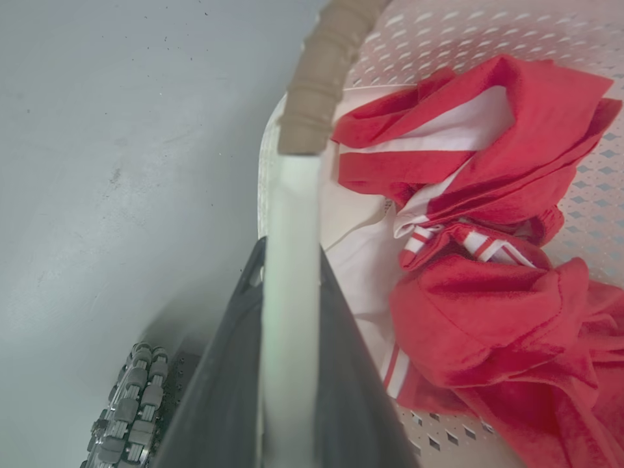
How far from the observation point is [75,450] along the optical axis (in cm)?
46.2

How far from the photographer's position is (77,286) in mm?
400

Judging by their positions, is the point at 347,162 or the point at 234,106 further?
the point at 234,106

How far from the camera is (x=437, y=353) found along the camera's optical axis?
0.214m

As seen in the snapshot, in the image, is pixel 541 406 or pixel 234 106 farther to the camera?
pixel 234 106

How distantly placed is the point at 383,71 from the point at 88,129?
357 mm

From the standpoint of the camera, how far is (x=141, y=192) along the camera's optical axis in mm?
389

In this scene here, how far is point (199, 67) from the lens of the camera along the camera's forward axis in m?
0.374

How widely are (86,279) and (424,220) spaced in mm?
418

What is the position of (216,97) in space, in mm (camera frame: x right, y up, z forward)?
(-118, 170, 385)

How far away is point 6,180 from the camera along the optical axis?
0.356 m

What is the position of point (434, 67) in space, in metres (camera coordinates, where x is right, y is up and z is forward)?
(0.076, 0.104, 0.197)

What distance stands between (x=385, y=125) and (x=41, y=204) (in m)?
0.416

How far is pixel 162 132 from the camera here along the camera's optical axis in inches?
14.93

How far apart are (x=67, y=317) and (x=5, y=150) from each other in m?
0.224

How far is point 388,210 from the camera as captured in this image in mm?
259

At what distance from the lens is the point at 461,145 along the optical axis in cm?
18.6

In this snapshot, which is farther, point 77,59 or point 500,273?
point 77,59

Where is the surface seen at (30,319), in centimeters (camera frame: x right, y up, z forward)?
(-37.3, -11.4, 39.6)

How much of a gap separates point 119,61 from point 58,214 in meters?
0.202

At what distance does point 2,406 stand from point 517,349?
634 millimetres
